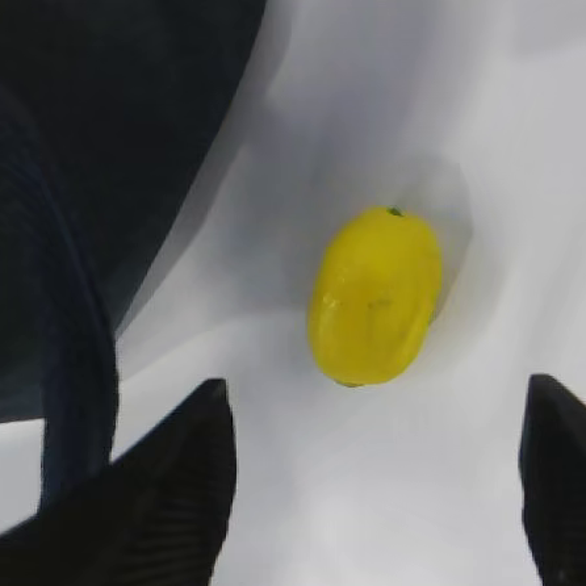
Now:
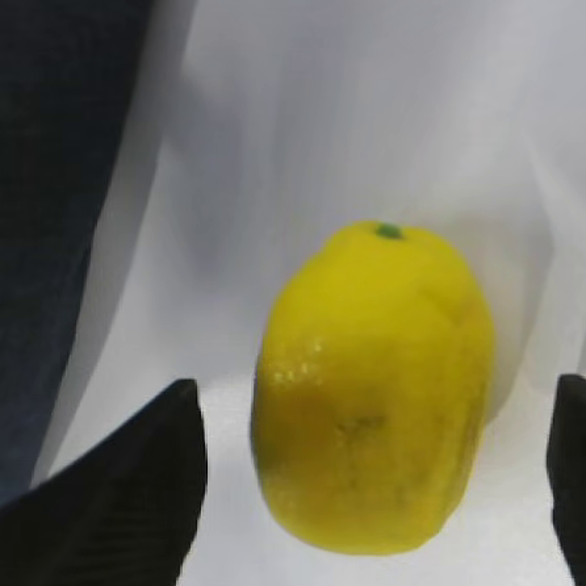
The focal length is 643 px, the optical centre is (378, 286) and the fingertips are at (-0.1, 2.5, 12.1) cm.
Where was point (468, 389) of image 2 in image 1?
[431, 293]
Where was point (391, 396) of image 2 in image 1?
[395, 292]
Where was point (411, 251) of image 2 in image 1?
[409, 224]
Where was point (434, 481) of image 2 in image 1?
[409, 338]
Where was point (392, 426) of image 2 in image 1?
[394, 306]
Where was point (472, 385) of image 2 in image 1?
[432, 291]
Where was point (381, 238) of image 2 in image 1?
[393, 215]
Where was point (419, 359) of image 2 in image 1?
[412, 276]
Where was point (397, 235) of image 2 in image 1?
[401, 214]
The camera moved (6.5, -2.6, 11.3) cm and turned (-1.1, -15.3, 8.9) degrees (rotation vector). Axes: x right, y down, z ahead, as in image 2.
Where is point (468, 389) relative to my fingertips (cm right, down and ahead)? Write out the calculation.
Match in image 1: (431, 293)
Lens distortion: small
Without the rotation = (431, 293) rotated by (1.1, 15.3, -8.9) degrees = (611, 258)
Shift in x = 611 - 468 = 143 px
Pixels from centre = 611 - 378 = 233 px
Depth = (focal length · move right - pixels from centre · move ahead) / shift = (643 · 6.5 - 233 · 11.3) / 143 = (4179.5 - 2632.9) / 143 = 1546.6 / 143 = 10.8 cm
Right of the camera = (x - centre x) · depth / focal length = (468 - 378) · 10.8 / 643 = 1.5 cm
Down from the camera = (y - centre y) · depth / focal length = (389 - 286) · 10.8 / 643 = 1.7 cm
From the fingertips = (right, down, depth) - fingertips = (1.5, 1.7, 10.8) - (-0.1, 2.5, 12.1) = (1.6, -0.8, -1.3) cm
Between the fingers? maybe
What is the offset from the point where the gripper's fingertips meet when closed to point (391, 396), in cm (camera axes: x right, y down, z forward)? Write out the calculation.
Match in image 1: (395, 292)
Lens distortion: small
Without the rotation = (395, 292) rotated by (1.1, 15.3, -8.9) degrees = (571, 263)
Shift in x = 571 - 391 = 180 px
Pixels from centre = 571 - 378 = 193 px
Depth = (focal length · move right - pixels from centre · move ahead) / shift = (643 · 6.5 - 193 · 11.3) / 180 = (4179.5 - 2180.9) / 180 = 1998.6 / 180 = 11.1 cm
Right of the camera = (x - centre x) · depth / focal length = (391 - 378) · 11.1 / 643 = 0.2 cm
Down from the camera = (y - centre y) · depth / focal length = (396 - 286) · 11.1 / 643 = 1.9 cm
From the fingertips = (right, down, depth) - fingertips = (0.2, 1.9, 11.1) - (-0.1, 2.5, 12.1) = (0.3, -0.6, -1.0) cm
Between the fingers? maybe
